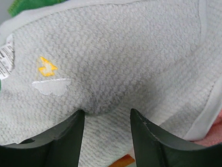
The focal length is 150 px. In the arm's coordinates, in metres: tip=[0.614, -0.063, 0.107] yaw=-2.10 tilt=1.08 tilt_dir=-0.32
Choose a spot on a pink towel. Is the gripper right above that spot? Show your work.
Pink towel: pixel (219, 129)
Going straight down, the gripper lands at: (107, 112)
Gap right in the image ≈ 0.104 m
Gap up in the image ≈ -0.017 m
Image right, in the arm's axes = (cos(yaw), sin(yaw)) = (cos(-2.10), sin(-2.10)) = (-0.505, -0.863)
Image up, in the arm's axes = (-sin(yaw), cos(yaw)) = (0.863, -0.505)
Move = gap right × image right + gap up × image up = 0.104 × (-0.505, -0.863) + (-0.017) × (0.863, -0.505) = (-0.067, -0.081) m
New position = tip + move = (0.614, -0.063) + (-0.067, -0.081) = (0.547, -0.144) m
Length of the move = √((-0.067)² + (-0.081)²) = 0.105 m
Lined up (within 0.02 m)? 0.105 ≥ 0.02, so no
